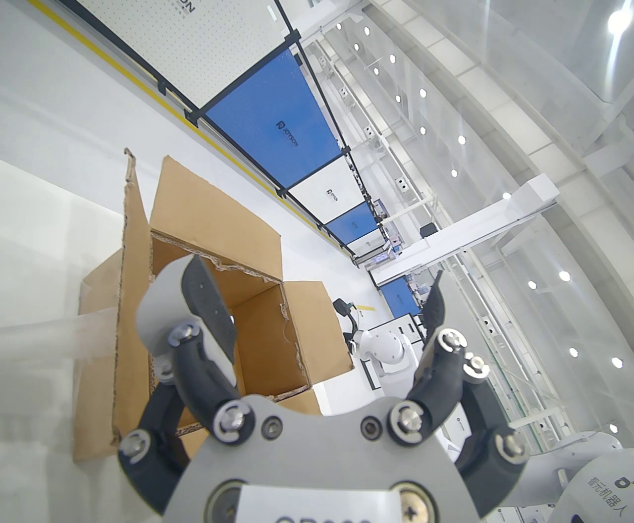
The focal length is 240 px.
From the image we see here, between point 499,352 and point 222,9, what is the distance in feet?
26.130

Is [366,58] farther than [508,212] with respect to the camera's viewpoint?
Yes

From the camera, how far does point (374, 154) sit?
6.487m

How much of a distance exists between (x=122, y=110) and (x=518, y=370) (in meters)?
8.464

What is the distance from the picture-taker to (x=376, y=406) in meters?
0.062

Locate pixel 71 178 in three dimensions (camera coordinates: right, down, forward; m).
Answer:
(-1.061, -0.353, 0.931)

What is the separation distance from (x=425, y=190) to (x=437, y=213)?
2.342 ft

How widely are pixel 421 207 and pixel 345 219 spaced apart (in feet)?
10.409

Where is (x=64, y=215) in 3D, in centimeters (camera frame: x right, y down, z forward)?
(-40.1, -7.3, 34.3)

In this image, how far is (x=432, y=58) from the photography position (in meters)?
4.796

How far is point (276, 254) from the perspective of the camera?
0.558 metres

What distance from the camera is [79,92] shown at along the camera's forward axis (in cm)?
111.2

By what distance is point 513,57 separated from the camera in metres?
3.814

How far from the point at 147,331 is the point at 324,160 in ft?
10.698

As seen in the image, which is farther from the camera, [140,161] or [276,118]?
[276,118]

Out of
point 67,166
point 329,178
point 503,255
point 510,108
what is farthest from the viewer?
point 503,255

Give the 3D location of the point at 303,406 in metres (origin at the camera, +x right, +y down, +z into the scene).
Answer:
(-0.031, 0.251, 0.403)

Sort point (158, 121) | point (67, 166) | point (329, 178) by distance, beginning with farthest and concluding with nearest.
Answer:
point (329, 178) → point (158, 121) → point (67, 166)

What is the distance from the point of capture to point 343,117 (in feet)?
20.521

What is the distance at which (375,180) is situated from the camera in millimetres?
6545

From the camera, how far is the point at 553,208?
177.68 inches

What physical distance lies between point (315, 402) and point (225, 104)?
2.445m

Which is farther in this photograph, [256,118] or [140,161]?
[256,118]
